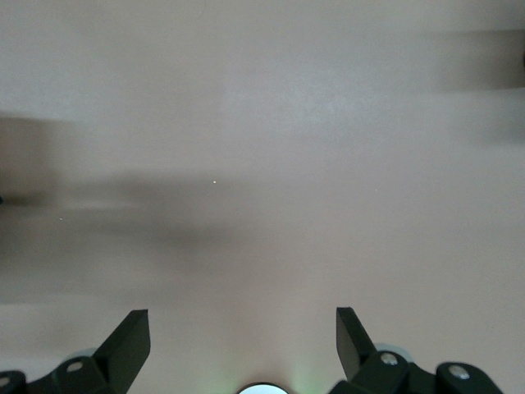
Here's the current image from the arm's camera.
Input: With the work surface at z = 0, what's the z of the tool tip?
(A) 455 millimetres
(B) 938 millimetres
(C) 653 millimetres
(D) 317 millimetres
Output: A
